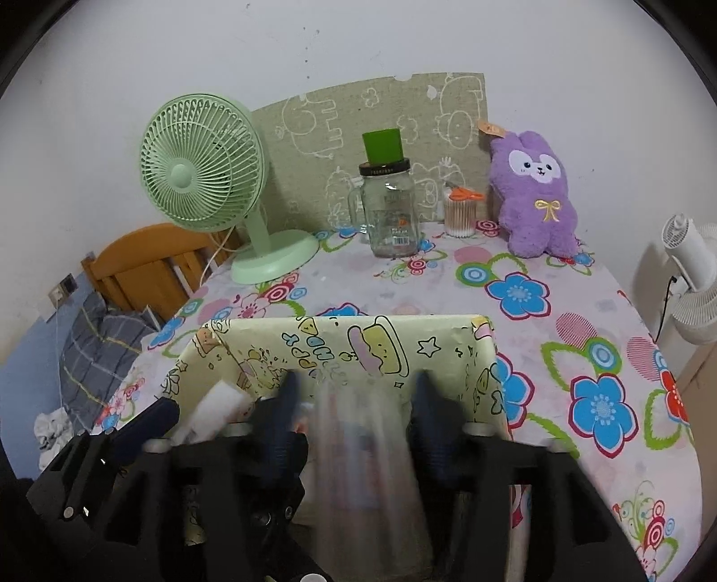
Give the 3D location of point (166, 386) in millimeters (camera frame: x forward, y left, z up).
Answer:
(142, 122, -52)

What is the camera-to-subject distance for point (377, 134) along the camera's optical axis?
1.009ft

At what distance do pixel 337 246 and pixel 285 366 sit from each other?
32.3 centimetres

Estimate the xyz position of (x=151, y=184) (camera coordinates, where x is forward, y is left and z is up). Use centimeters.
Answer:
(30.1, 31.1, 18.6)

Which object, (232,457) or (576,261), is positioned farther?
(576,261)

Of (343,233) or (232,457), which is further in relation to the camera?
(343,233)

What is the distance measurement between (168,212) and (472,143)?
51.1cm

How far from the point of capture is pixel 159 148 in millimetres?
257

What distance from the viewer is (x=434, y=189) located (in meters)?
0.456

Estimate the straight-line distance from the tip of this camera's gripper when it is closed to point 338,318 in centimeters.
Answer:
4.5

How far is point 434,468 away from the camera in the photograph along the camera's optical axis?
0.071 m

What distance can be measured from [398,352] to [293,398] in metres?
0.076

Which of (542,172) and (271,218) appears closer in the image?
(542,172)

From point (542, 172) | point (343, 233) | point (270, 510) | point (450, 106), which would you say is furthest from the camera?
point (343, 233)

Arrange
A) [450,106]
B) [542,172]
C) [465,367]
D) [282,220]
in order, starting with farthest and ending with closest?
[282,220] > [450,106] > [542,172] > [465,367]

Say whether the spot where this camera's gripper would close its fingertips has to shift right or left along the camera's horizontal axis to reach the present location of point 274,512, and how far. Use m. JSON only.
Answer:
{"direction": "left", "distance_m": 0.026}

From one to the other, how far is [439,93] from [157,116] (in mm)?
432

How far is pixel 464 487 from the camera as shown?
2.43 inches

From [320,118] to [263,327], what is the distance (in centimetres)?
42.5

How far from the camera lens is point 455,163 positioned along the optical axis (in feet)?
1.370

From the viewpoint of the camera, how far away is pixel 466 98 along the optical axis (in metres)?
0.336

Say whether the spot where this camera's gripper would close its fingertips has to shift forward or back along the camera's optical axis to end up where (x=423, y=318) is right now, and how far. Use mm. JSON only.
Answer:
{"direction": "forward", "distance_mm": 19}

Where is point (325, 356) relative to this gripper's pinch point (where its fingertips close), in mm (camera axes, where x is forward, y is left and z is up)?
(45, 21, 5)

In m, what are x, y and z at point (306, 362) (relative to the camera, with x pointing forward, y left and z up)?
(0.179, 0.033, -0.037)

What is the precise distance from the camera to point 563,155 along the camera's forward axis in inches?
13.46

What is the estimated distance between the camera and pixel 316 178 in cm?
48.8

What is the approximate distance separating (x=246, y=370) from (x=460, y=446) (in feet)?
0.596
